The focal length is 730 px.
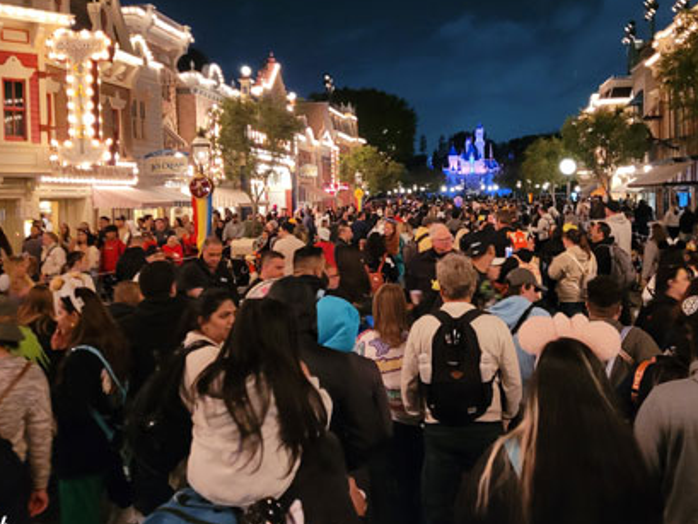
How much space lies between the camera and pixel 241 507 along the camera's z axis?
10.3 ft

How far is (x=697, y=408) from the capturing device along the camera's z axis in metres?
2.91

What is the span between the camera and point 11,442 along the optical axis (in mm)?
4309

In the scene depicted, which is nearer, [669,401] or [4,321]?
[669,401]

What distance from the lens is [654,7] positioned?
186ft

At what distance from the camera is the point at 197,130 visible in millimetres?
38543

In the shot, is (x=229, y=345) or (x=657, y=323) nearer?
(x=229, y=345)

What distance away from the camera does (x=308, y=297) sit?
4.34 meters

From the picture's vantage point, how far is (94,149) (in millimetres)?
24703

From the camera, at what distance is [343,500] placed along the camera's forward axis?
3181 mm

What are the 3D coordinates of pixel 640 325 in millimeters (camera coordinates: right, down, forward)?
(2828, 615, 6869)

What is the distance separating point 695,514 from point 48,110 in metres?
24.2

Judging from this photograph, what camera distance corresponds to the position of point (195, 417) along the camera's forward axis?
128 inches

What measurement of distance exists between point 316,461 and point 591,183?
61.5 metres

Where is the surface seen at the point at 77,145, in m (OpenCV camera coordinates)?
(-8.80, -3.82, 24.39)

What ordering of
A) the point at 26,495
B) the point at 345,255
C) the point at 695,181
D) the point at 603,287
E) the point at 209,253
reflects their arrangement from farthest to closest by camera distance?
the point at 695,181 > the point at 209,253 > the point at 345,255 > the point at 603,287 > the point at 26,495

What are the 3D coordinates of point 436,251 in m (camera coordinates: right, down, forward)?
(1.10, -0.13, 9.10)

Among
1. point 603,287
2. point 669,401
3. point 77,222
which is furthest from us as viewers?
point 77,222

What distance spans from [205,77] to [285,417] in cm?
3874

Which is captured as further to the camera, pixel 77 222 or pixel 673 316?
pixel 77 222

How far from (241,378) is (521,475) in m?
1.24

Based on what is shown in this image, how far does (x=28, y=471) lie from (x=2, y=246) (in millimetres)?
13058

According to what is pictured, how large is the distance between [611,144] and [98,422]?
4682 centimetres
